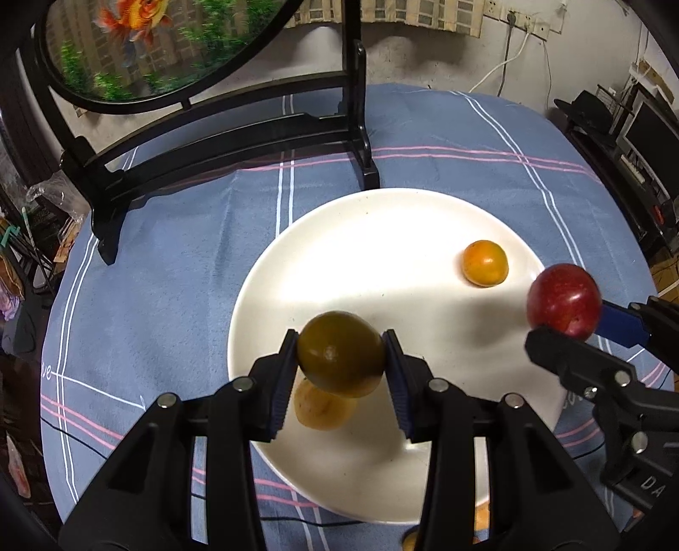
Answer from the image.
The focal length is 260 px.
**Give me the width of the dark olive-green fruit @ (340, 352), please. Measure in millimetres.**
Approx. 37 millimetres

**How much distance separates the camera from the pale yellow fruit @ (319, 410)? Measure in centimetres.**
Approx. 13.1 centimetres

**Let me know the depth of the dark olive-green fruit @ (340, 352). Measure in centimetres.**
Approx. 9.7 centimetres

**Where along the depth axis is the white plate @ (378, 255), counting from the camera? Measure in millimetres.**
Approx. 211 millimetres

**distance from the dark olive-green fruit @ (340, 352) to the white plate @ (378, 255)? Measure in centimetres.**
Approx. 12.7 centimetres

